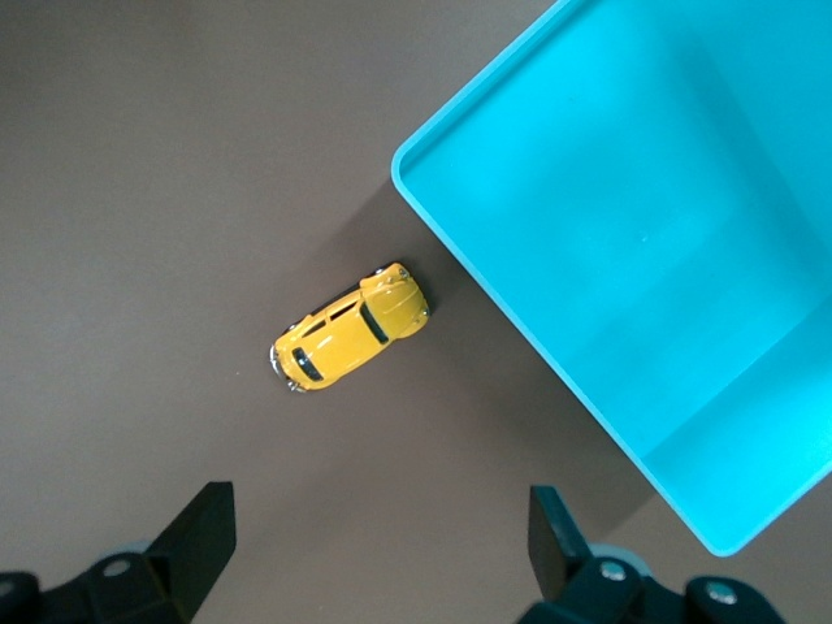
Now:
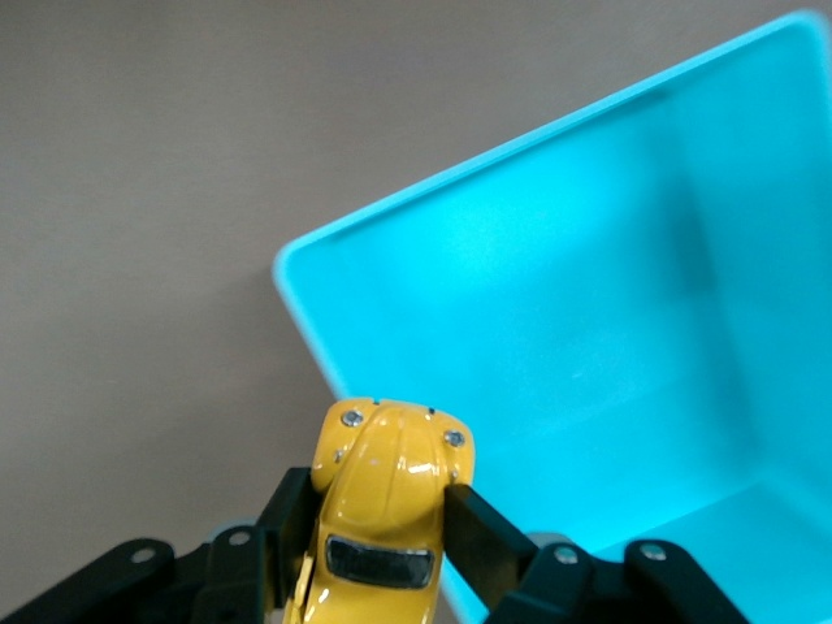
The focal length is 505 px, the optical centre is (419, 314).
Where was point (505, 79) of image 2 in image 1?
out of view
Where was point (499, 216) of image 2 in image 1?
[536, 110]
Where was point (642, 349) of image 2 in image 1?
[695, 194]
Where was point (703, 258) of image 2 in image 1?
[725, 93]
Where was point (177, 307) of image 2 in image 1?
[277, 279]
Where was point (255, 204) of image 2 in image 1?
[321, 163]
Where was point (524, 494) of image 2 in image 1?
[629, 364]
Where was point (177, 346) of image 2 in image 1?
[286, 316]
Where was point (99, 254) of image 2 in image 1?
[196, 250]
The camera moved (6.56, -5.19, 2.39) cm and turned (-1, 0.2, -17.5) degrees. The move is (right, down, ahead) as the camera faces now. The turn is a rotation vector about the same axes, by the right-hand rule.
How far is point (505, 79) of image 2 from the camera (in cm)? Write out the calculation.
Same point in image 1: out of view, so can't triangulate
Depth by eye ≈ 28.5 cm
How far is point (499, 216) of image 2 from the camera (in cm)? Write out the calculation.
Same point in image 1: (536, 110)
Lens distortion: small
Corrected for the turn = (536, 110) rotated by (1, -0.2, 17.5) degrees = (592, 145)
Disparity in x = 592 - 499 = 93 px
Pixels from centre = 592 - 419 = 173 px
Depth = (focal length * move right - pixels from centre * move ahead) / disparity = (505 * 6.56 - 173 * 2.39) / 93 = (3312.8 - 413.47) / 93 = 2899.33 / 93 = 31.2 cm
